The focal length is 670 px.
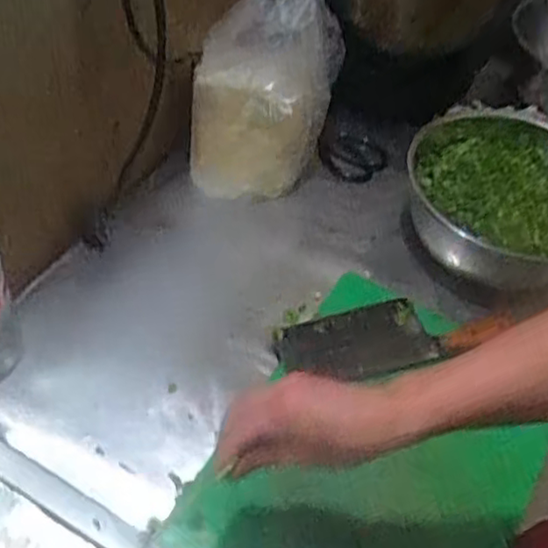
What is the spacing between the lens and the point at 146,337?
84.9cm

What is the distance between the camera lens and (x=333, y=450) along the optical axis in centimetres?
53.2

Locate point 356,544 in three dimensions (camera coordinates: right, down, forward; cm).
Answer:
(8.8, 28.6, 69.8)

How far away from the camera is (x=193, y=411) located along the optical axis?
2.569ft

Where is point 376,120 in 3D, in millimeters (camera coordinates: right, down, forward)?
(163, -243, 1105)

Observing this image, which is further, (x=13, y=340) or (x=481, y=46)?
(x=481, y=46)

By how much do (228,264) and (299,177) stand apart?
17.0cm

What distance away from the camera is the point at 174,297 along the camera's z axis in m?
0.909

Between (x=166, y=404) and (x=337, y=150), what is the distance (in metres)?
0.498

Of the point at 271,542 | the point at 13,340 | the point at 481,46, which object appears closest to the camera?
the point at 271,542

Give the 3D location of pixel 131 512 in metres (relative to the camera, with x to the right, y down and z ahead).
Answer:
(-0.162, 0.273, 0.748)

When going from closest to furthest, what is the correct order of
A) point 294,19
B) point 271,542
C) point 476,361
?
point 476,361 < point 271,542 < point 294,19

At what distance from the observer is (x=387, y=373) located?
0.831 metres

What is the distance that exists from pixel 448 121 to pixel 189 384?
1.814 feet

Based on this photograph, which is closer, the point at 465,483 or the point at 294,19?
the point at 465,483

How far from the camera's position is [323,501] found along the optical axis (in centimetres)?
70.7

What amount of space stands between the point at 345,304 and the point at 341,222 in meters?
0.126

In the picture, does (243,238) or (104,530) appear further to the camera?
(243,238)

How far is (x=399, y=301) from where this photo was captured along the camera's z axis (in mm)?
894

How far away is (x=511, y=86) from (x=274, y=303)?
623 millimetres

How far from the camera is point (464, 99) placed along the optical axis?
1.151 meters

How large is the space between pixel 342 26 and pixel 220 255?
0.356 metres

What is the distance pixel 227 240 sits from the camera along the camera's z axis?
3.286 feet
